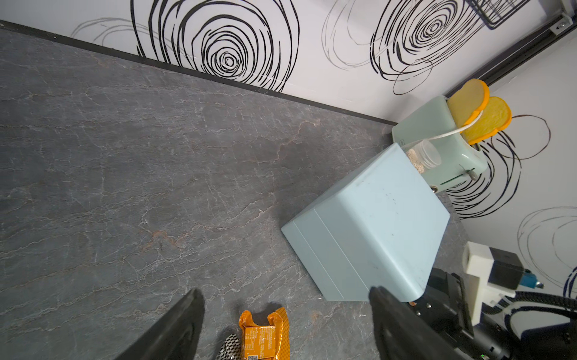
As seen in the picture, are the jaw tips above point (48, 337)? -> yes
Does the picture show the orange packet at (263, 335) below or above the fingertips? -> below
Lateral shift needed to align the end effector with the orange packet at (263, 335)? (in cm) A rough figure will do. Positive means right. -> -3
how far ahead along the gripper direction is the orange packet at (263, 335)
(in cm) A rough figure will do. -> 8
